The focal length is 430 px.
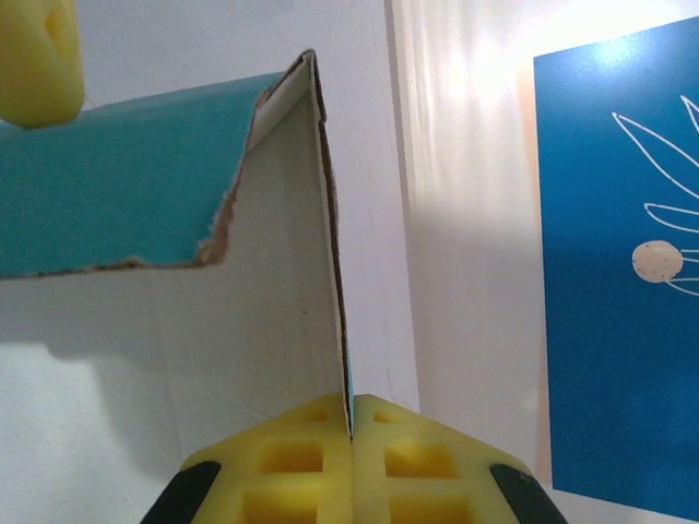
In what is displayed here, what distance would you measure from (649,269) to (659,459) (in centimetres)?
17.1

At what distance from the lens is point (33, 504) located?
0.148 meters

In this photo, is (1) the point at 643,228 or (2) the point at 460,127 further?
(2) the point at 460,127

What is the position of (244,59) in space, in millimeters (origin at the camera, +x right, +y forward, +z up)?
(-59, 245, 116)

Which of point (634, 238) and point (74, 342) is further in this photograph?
point (634, 238)

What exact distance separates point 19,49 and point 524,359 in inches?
17.48

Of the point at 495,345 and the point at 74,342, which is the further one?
the point at 495,345

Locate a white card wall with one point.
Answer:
[328, 240]

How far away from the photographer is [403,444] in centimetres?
7.1

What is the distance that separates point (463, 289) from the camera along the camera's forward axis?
1.460 feet

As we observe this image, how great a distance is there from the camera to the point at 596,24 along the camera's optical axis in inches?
14.12

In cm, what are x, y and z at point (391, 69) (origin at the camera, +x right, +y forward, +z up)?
(4.5, 43.3, 19.5)

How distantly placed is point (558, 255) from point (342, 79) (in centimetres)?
25.1

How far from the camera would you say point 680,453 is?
369 millimetres

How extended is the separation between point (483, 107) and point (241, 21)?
25.5cm

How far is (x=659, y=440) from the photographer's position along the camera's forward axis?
376 mm

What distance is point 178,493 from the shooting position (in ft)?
0.183

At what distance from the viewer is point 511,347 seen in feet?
1.405
